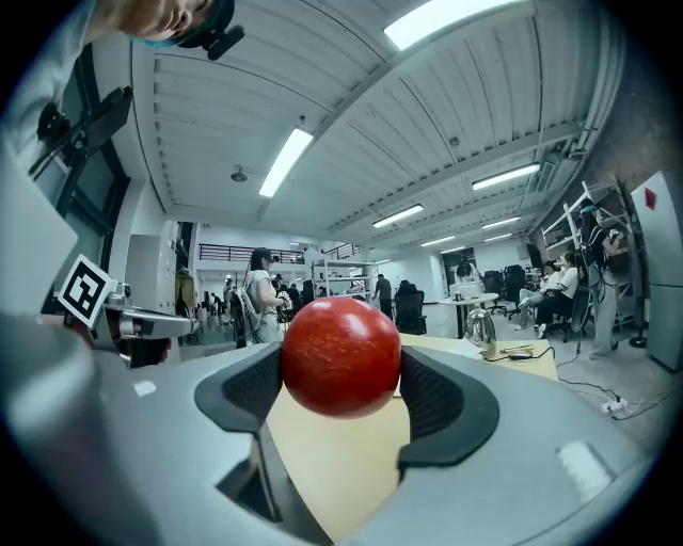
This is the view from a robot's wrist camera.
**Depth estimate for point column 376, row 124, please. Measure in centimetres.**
Maybe 143.9 centimetres.

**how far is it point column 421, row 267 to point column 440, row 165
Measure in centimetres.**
362.8 centimetres

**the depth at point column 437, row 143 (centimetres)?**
Roughly 164.9 centimetres from the viewpoint.

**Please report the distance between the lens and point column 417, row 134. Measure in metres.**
Maybe 1.551 metres.

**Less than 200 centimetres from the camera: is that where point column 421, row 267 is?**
no

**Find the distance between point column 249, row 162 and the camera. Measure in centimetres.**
I'd say 177.9 centimetres.

